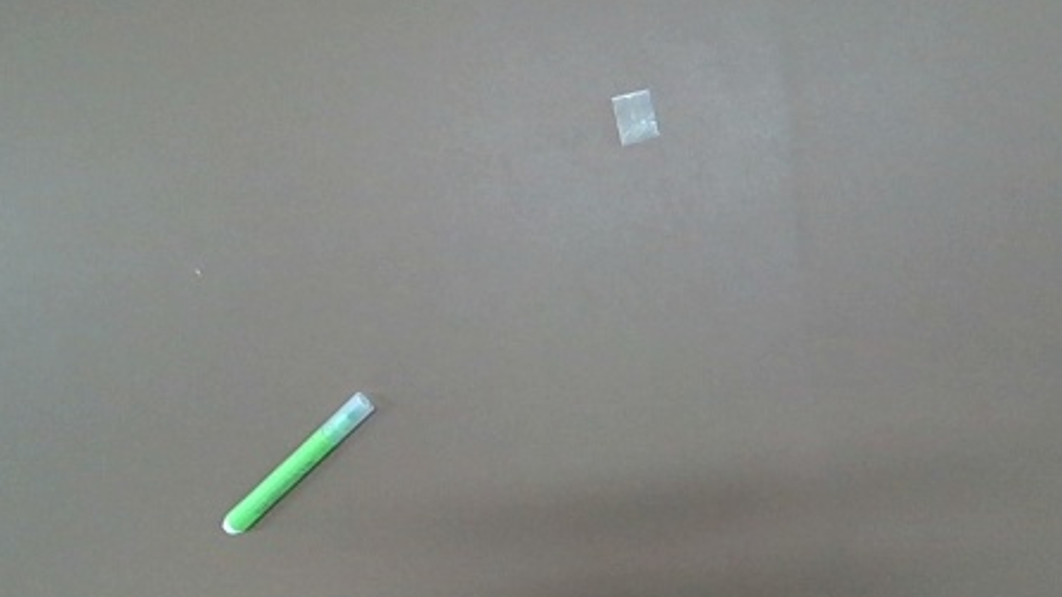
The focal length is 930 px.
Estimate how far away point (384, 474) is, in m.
0.61
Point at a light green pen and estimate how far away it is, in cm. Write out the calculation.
Position in the image: (327, 438)
Edges: (225, 532), (368, 399)
Apparent size = √((368 − 225)² + (532 − 399)²) = 195 px
Actual size ≈ 13.5 cm
Depth = focal length × actual size / apparent size = 930 × 13.5 / 195 = 64.4 cm
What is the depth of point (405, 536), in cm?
61.4
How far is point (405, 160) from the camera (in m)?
0.59
